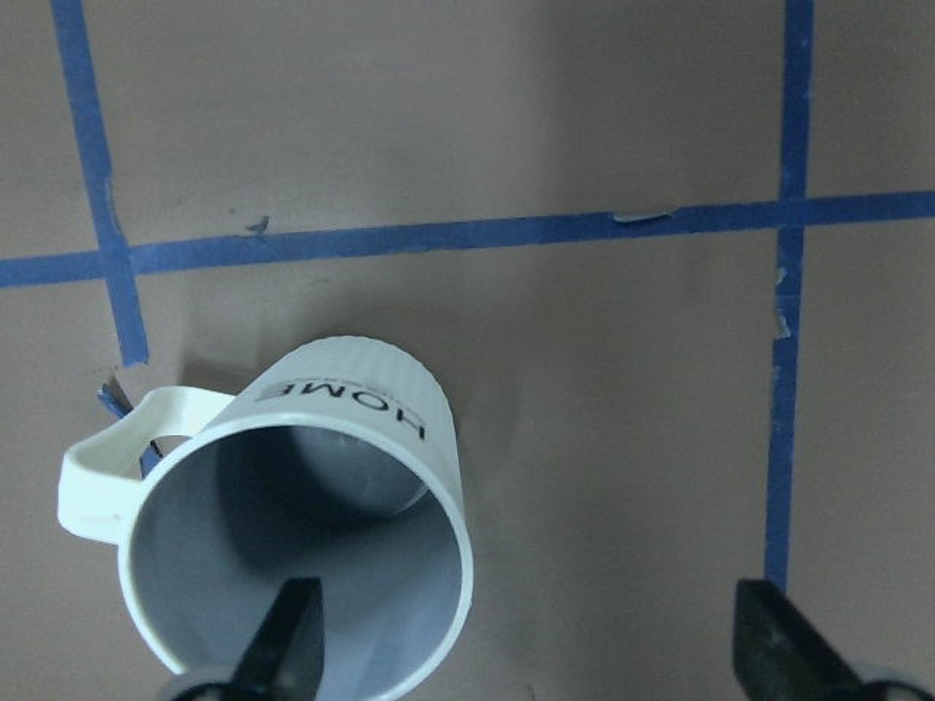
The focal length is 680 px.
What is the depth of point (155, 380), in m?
0.248
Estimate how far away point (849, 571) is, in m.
0.278
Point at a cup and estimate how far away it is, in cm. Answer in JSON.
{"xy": [319, 473], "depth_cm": 25.8}
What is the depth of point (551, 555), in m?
0.271
